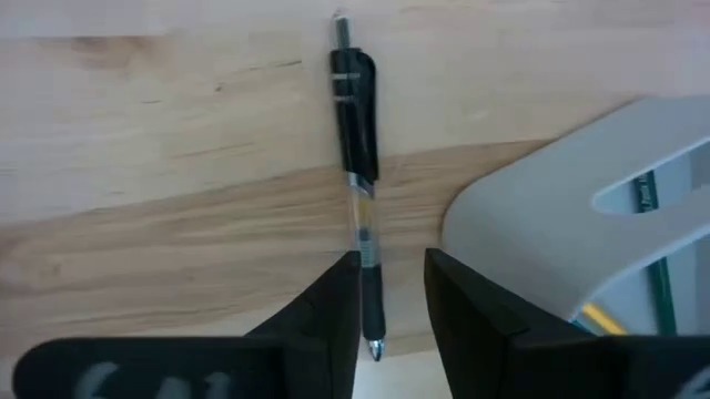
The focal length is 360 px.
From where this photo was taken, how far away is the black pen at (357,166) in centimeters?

Approximately 14.0 cm

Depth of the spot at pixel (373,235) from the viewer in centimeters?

Approximately 15.8 cm

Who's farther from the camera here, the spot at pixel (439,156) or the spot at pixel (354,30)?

The spot at pixel (439,156)

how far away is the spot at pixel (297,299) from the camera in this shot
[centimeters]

Approximately 7.3 cm

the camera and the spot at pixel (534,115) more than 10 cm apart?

Yes

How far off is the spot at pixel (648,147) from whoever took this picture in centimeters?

Approximately 11.4 cm

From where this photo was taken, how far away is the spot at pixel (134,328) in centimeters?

Approximately 15.6 cm

